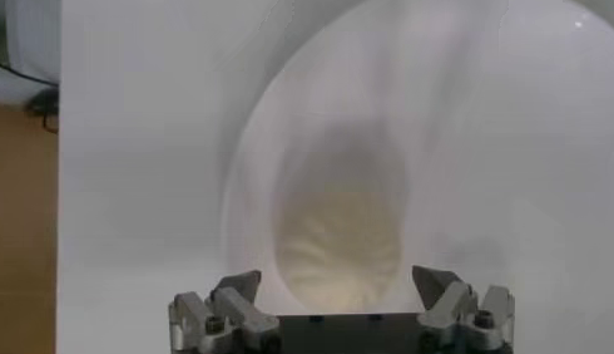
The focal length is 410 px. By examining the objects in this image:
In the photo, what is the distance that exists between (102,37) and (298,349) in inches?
9.24

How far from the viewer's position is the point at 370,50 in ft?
0.865

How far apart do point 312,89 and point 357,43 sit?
40 millimetres

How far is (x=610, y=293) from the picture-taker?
288mm

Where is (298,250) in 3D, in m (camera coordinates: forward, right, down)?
(0.259, -0.005, 0.046)

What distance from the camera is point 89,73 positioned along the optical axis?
27.3 cm

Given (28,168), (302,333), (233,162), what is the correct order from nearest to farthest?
(302,333) < (233,162) < (28,168)

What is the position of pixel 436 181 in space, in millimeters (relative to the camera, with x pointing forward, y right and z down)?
(283, 91, 3)

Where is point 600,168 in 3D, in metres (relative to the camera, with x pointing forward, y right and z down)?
(0.284, 0.211, -0.006)

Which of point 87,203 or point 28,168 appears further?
point 28,168

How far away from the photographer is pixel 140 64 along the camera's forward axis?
0.901 ft

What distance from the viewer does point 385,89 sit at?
0.896 feet

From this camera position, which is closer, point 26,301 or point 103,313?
point 103,313

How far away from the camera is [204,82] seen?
0.277m

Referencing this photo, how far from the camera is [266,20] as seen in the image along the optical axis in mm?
278

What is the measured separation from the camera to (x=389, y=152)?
0.918 feet

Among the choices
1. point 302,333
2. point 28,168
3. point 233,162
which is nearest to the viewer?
point 302,333

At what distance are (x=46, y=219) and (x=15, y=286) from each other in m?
0.185

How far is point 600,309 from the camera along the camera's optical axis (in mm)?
289

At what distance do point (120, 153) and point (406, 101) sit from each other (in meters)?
0.192

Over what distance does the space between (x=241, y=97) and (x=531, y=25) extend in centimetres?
19.8

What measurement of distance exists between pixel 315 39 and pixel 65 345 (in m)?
0.256

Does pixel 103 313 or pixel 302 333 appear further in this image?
pixel 103 313
